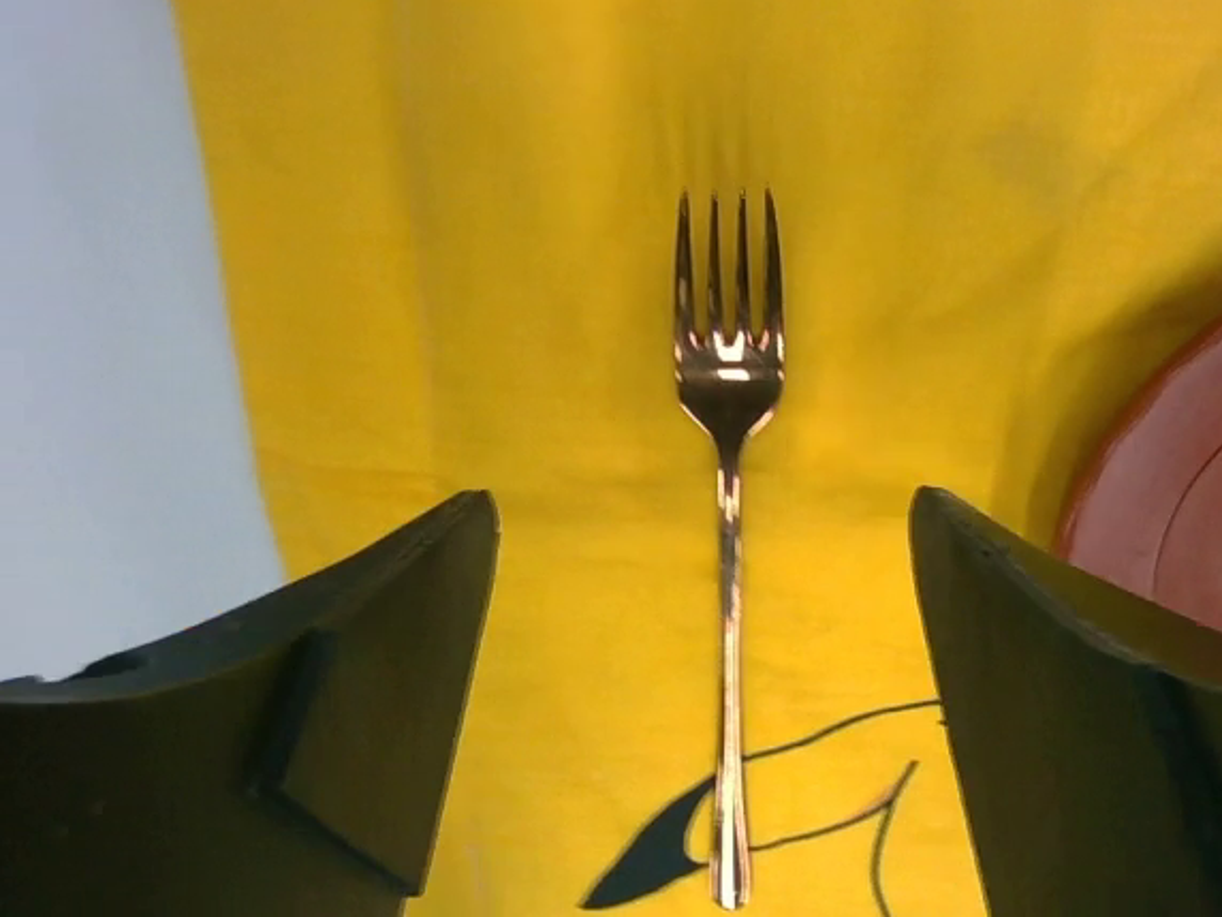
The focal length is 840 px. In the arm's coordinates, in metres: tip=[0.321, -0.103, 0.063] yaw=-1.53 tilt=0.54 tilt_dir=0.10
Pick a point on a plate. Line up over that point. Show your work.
Plate: at (1218, 505)
Where the gripper would land: (708, 432)
Gap right in the picture: about 0.115 m
Gap up in the picture: about -0.018 m
Picture right, in the arm's axes = (cos(yaw), sin(yaw)) = (cos(-1.53), sin(-1.53)) = (0.041, -0.999)
Picture up, in the arm's axes = (-sin(yaw), cos(yaw)) = (0.999, 0.041)
Move = gap right * picture right + gap up * picture up = 0.115 * (0.041, -0.999) + (-0.018) * (0.999, 0.041) = (-0.013, -0.116) m
Target = tip + move = (0.321, -0.103) + (-0.013, -0.116) = (0.308, -0.219) m
Distance to move = sqrt((-0.013)^2 + (-0.116)^2) = 0.117 m
Lined up before moving (within 0.02 m)? 0.117 >= 0.02, so no
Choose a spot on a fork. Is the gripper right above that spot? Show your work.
Fork: at (729, 370)
Where the gripper would land: (708, 432)
Gap right in the picture: about 0.005 m
Gap up in the picture: about 0.014 m
Picture right, in the arm's axes = (cos(yaw), sin(yaw)) = (cos(-1.53), sin(-1.53)) = (0.041, -0.999)
Picture up, in the arm's axes = (-sin(yaw), cos(yaw)) = (0.999, 0.041)
Move = gap right * picture right + gap up * picture up = 0.005 * (0.041, -0.999) + 0.014 * (0.999, 0.041) = (0.014, -0.004) m
Target = tip + move = (0.321, -0.103) + (0.014, -0.004) = (0.335, -0.107) m
Distance to move = sqrt(0.014^2 + (-0.004)^2) = 0.015 m
Lined up (within 0.02 m)? 0.015 < 0.02, so yes
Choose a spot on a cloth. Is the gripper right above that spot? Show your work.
Cloth: at (1047, 125)
Where the gripper would land: (708, 432)
Gap right in the picture: about 0.067 m
Gap up in the picture: about 0.064 m
Picture right, in the arm's axes = (cos(yaw), sin(yaw)) = (cos(-1.53), sin(-1.53)) = (0.041, -0.999)
Picture up, in the arm's axes = (-sin(yaw), cos(yaw)) = (0.999, 0.041)
Move = gap right * picture right + gap up * picture up = 0.067 * (0.041, -0.999) + 0.064 * (0.999, 0.041) = (0.067, -0.064) m
Target = tip + move = (0.321, -0.103) + (0.067, -0.064) = (0.388, -0.167) m
Distance to move = sqrt(0.067^2 + (-0.064)^2) = 0.093 m
Lined up (within 0.02 m)? 0.093 >= 0.02, so no
